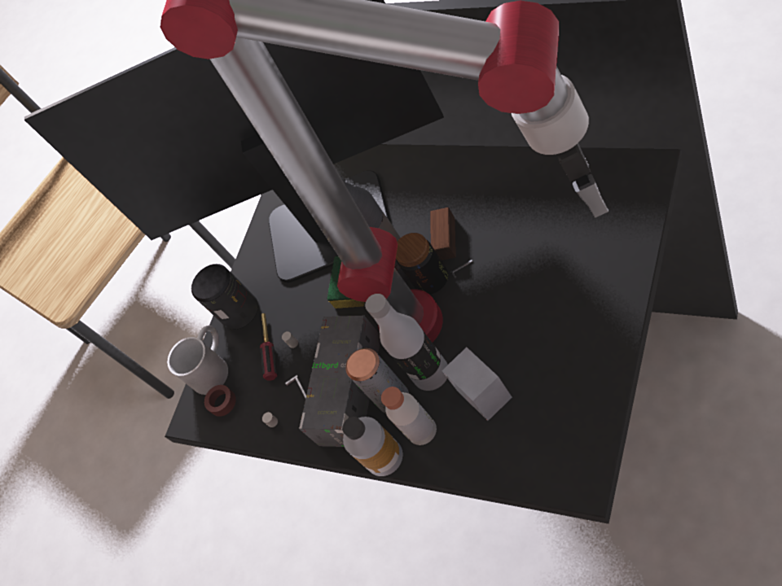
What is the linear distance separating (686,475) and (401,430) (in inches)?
35.43

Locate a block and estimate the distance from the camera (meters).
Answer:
(443, 233), 1.649 meters

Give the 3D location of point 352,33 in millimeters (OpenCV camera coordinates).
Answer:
(-39, -258, 1003)

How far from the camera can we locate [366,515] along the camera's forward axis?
2.349 meters

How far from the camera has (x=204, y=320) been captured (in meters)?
2.825

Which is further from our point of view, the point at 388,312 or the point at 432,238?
the point at 432,238

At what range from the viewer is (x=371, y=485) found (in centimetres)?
238.2

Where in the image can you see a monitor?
(211,152)

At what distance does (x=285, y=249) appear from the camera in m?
1.791

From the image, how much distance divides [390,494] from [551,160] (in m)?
0.999

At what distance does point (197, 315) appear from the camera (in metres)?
2.843

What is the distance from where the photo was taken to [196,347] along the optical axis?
1.710 m

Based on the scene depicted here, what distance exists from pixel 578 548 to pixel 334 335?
0.874 meters

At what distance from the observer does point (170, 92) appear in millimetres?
1466

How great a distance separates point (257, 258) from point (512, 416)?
592 millimetres

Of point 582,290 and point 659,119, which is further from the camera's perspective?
point 659,119

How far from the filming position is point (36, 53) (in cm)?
377.3

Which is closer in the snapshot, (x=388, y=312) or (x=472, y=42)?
(x=472, y=42)

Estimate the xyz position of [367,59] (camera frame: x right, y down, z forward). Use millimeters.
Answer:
(-24, -239, 1026)
